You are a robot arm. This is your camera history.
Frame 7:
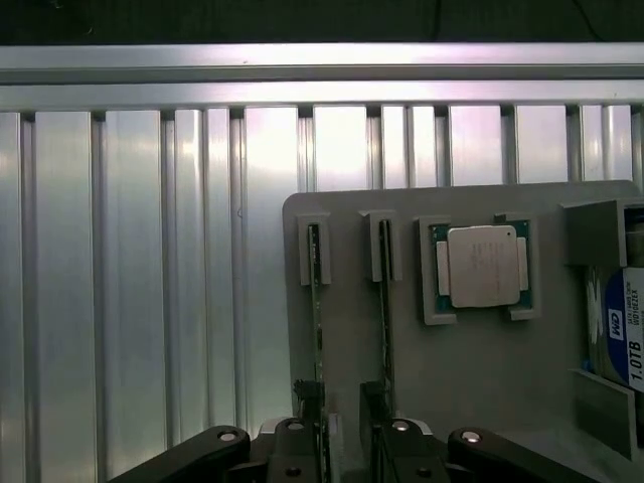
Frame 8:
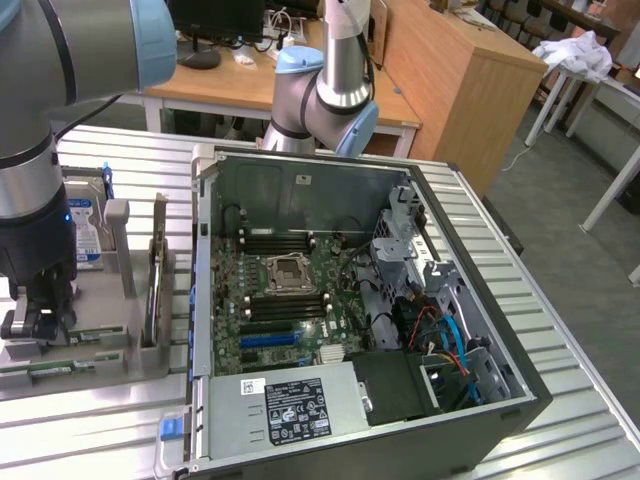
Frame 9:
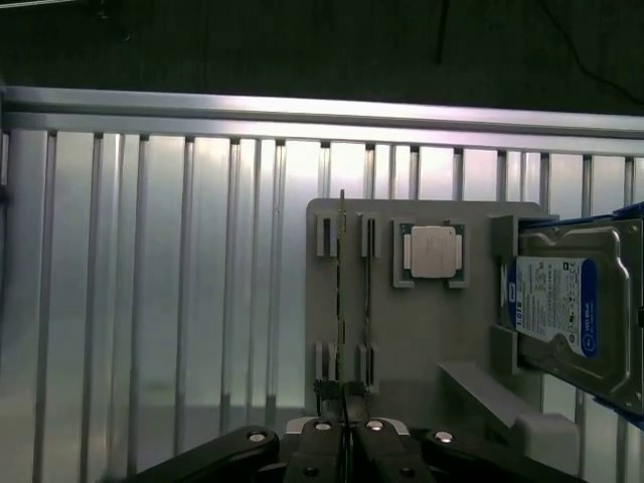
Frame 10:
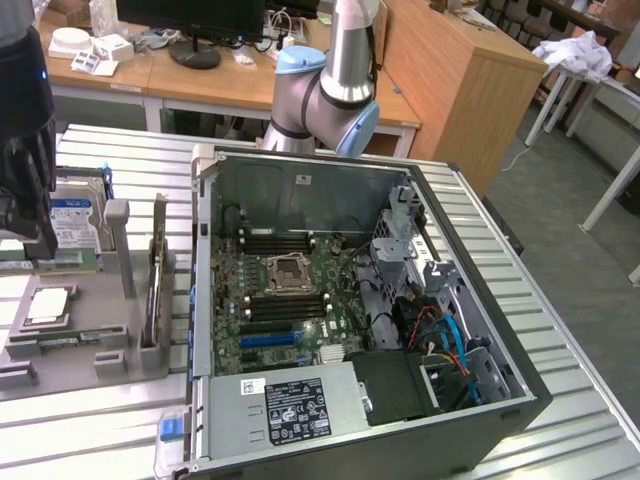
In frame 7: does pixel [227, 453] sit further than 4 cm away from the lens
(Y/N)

Y

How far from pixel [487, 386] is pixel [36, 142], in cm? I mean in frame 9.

Straight line: 42.0 cm.

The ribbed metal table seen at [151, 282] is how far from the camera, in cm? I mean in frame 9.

It's about 34.3 cm away.

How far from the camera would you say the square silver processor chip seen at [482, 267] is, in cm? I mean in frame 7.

21.0 cm.

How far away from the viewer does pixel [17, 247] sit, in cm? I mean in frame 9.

Depth: 33.9 cm.

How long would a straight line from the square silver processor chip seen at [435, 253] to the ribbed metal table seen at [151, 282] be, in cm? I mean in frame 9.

24.4 cm

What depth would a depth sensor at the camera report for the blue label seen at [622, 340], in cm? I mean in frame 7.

Around 19.5 cm.

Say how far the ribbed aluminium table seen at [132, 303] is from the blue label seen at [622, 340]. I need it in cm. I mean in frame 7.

That's roughly 26.0 cm.

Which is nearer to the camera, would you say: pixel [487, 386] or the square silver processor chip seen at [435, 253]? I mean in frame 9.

Closer: pixel [487, 386]

